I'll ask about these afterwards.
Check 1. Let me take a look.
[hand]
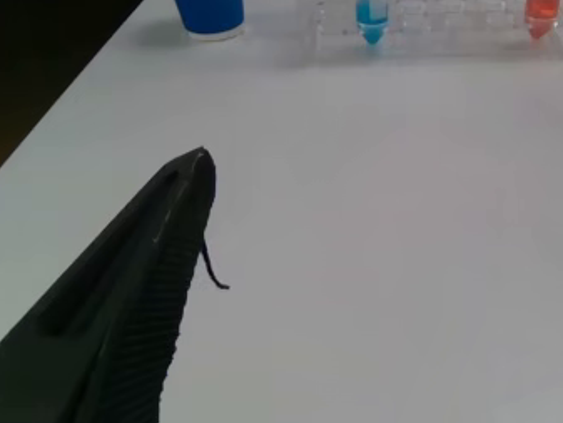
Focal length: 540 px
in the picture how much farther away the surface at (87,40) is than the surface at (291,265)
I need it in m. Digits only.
2.174
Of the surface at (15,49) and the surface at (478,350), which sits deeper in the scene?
surface at (15,49)
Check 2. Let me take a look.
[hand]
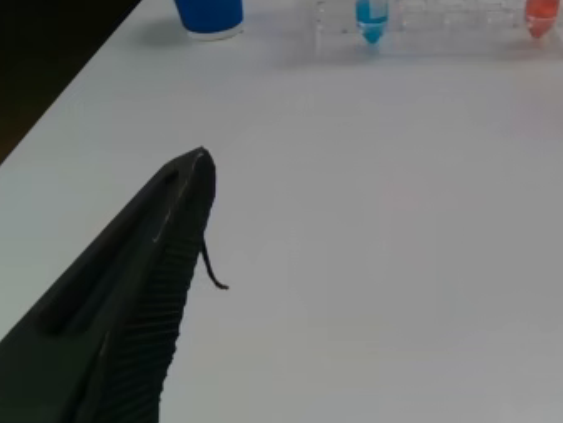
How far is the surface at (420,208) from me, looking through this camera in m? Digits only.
0.323
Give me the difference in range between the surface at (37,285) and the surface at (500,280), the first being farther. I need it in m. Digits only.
0.049
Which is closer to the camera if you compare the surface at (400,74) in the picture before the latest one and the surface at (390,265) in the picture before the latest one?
surface at (390,265) in the picture before the latest one
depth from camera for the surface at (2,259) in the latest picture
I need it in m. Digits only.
0.342
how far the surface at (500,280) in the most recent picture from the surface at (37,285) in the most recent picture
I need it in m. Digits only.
0.252
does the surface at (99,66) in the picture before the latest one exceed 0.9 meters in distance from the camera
no
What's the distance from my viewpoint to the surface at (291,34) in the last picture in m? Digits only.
0.523
